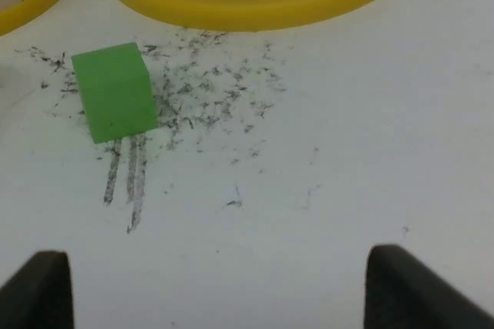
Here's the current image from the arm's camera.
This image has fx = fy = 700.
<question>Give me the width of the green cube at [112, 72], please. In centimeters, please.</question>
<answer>3.5 cm.</answer>
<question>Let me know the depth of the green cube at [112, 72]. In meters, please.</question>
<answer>0.347 m.</answer>
